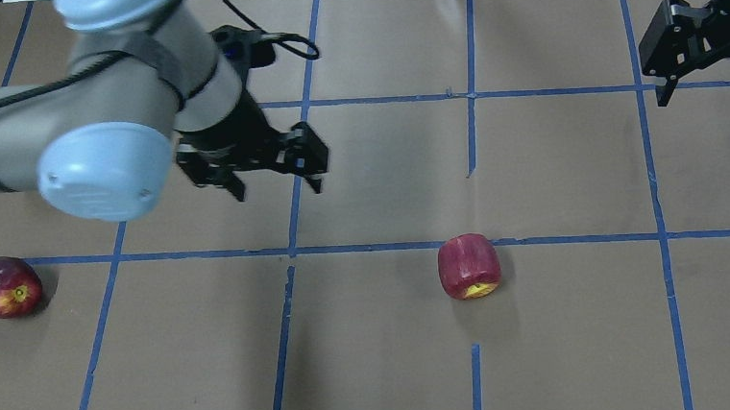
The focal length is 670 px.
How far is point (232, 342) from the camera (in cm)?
84.7
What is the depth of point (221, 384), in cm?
82.8
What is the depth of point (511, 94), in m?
0.98
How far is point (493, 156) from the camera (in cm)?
93.8
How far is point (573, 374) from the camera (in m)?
0.81
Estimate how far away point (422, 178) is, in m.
0.93
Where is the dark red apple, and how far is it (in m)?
(3, 287), 0.822 m
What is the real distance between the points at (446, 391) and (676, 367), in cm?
27.7
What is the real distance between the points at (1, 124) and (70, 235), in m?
0.52
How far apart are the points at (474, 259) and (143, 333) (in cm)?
43.8
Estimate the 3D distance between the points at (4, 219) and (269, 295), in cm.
40.9
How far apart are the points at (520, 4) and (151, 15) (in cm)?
67.9
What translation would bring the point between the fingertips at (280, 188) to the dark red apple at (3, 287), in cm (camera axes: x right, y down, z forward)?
-35.5, 11.6, 5.6
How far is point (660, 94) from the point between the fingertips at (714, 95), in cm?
5.2
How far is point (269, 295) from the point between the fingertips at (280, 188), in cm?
17.1
